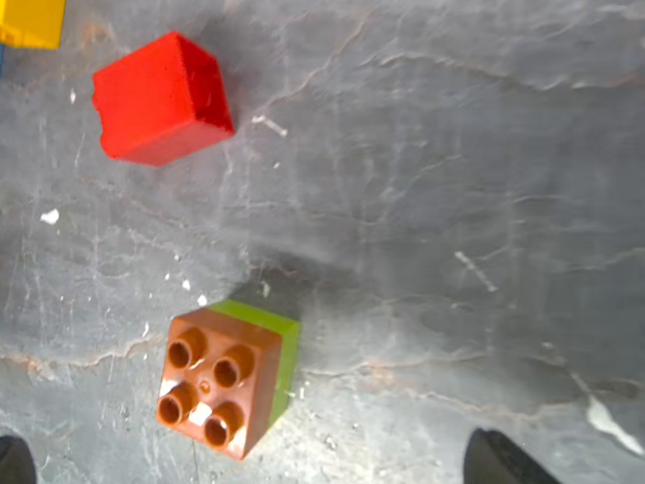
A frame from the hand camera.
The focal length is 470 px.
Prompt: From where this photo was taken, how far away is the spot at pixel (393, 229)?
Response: Around 16.4cm.

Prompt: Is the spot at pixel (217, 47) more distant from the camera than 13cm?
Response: Yes.

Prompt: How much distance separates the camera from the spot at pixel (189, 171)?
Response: Around 18.3cm.

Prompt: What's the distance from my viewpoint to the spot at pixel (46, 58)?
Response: Around 20.2cm.

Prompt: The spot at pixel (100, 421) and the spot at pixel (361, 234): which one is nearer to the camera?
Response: The spot at pixel (361, 234).

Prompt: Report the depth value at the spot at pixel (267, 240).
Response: Around 17.6cm.

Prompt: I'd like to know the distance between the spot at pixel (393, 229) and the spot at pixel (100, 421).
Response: Around 14.8cm.

